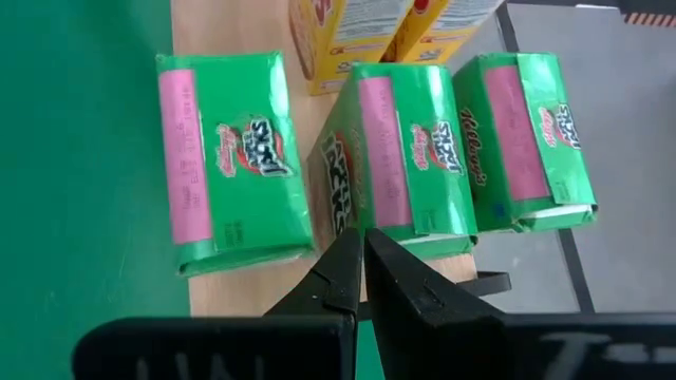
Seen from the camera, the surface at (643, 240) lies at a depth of 150 cm.
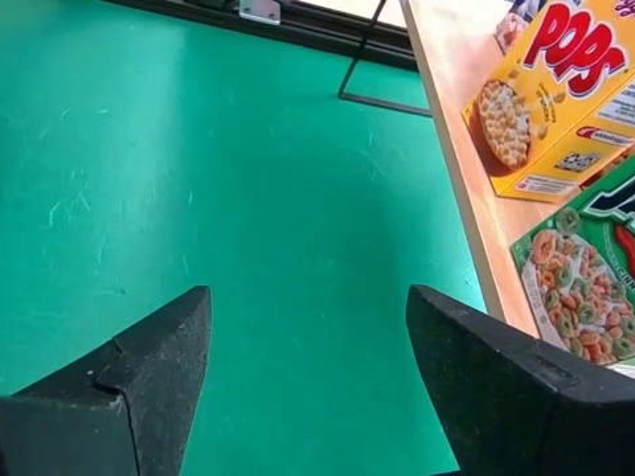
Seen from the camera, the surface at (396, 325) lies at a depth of 37 cm.
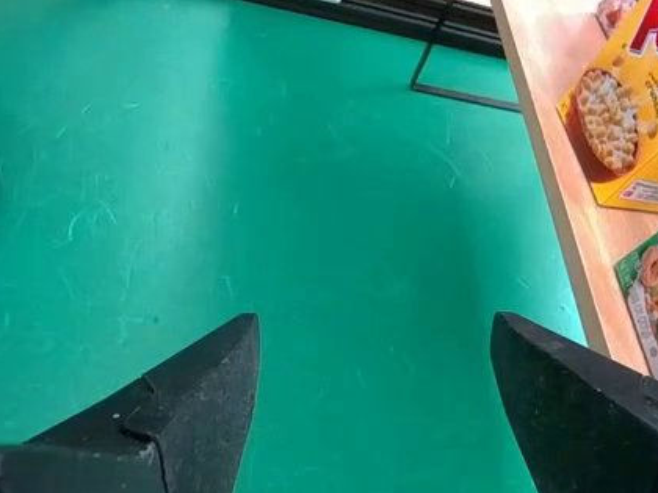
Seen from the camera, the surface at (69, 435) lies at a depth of 6 cm.
